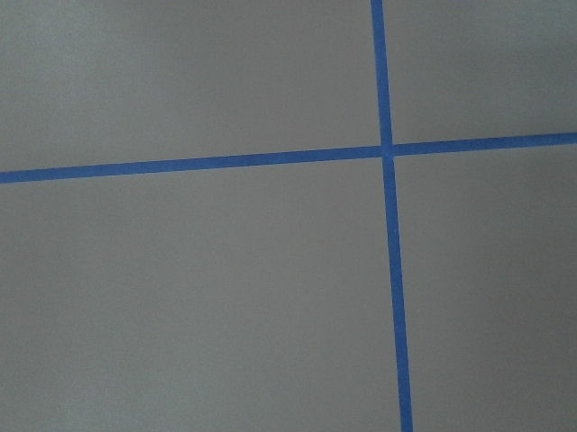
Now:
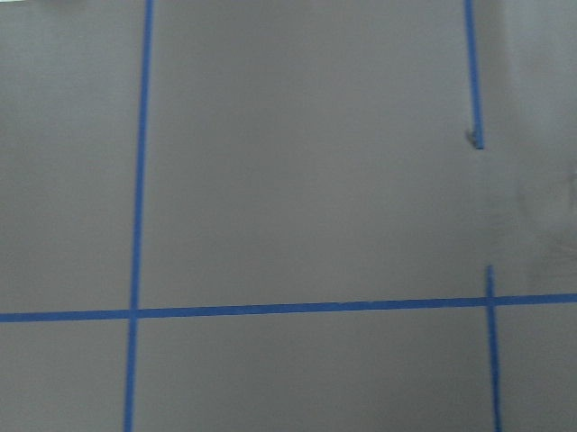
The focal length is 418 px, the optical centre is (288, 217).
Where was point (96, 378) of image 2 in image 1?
[241, 244]
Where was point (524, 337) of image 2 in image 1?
out of view
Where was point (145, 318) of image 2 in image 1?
[301, 165]
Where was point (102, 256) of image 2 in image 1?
[237, 87]
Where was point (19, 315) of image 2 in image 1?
[129, 167]
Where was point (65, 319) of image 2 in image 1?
[193, 171]
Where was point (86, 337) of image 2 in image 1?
[223, 192]
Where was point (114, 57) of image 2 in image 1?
out of view
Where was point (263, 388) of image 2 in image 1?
[462, 248]
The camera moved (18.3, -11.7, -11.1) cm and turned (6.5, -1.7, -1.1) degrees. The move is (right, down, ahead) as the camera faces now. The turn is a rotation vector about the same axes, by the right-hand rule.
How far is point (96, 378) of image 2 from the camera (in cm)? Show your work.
Same point in image 1: (241, 244)
Lens distortion: small
With the camera's turn undone = (241, 244) rotated by (-6.5, 1.7, 1.1) degrees = (252, 291)
Parallax in x = 252 - 96 = 156 px
Pixels from centre = 252 - 288 = -36 px
Depth = (focal length * move right - pixels from centre * move ahead) / parallax = (418 * 18.3 - (-36) * (-11.1)) / 156 = (7649.4 - 399.6) / 156 = 7249.8 / 156 = 46.5 cm
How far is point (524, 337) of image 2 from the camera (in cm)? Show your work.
Same point in image 1: out of view, so can't triangulate
Estimated depth ~ 44.5 cm
